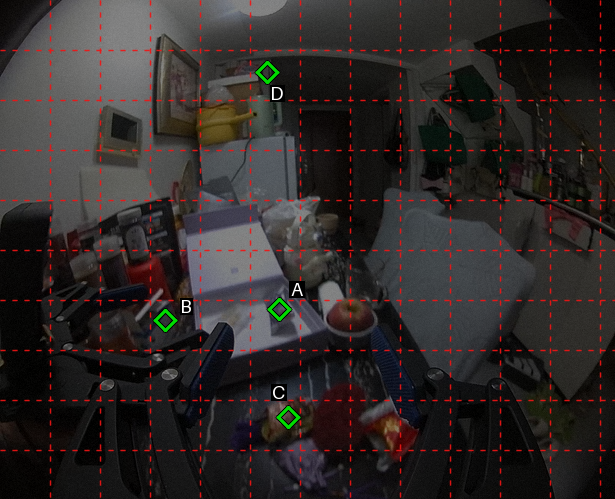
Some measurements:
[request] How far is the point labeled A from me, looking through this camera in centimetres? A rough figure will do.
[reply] 47
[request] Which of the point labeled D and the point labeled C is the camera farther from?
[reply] point labeled D
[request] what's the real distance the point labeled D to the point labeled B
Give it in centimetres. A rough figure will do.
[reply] 187
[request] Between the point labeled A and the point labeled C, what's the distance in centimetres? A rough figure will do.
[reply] 24
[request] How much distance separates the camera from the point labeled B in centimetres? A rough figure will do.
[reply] 42
